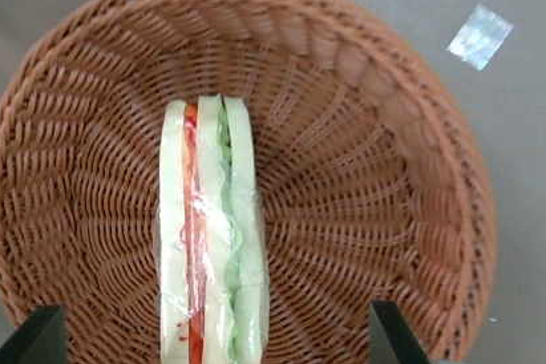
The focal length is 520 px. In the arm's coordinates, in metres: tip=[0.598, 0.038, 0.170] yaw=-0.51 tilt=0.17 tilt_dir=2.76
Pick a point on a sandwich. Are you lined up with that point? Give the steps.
Sandwich: pixel (208, 249)
Spot straight below the gripper: (276, 157)
Error right in the image ≈ -0.022 m
Error up in the image ≈ -0.025 m
Image right, in the arm's axes = (cos(yaw), sin(yaw)) = (cos(-0.51), sin(-0.51)) = (0.873, -0.488)
Image up, in the arm's axes = (-sin(yaw), cos(yaw)) = (0.488, 0.873)
Move = error right × image right + error up × image up = -0.022 × (0.873, -0.488) + (-0.025) × (0.488, 0.873) = (-0.031, -0.011) m
Goal = tip + move = (0.598, 0.038) + (-0.031, -0.011) = (0.567, 0.027) m
Distance to move = √((-0.031)² + (-0.011)²) = 0.033 m
Lined up (within 0.02 m)? 0.033 ≥ 0.02, so no
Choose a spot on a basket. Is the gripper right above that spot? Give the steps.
Basket: pixel (381, 182)
Spot straight below the gripper: (276, 157)
Error right in the image ≈ 0.065 m
Error up in the image ≈ -0.013 m
Image right, in the arm's axes = (cos(yaw), sin(yaw)) = (cos(-0.51), sin(-0.51)) = (0.873, -0.488)
Image up, in the arm's axes = (-sin(yaw), cos(yaw)) = (0.488, 0.873)
Move = error right × image right + error up × image up = 0.065 × (0.873, -0.488) + (-0.013) × (0.488, 0.873) = (0.050, -0.043) m
Goal = tip + move = (0.598, 0.038) + (0.050, -0.043) = (0.648, -0.005) m
Distance to move = √(0.050² + (-0.043)²) = 0.066 m
Lined up (within 0.02 m)? 0.066 ≥ 0.02, so no
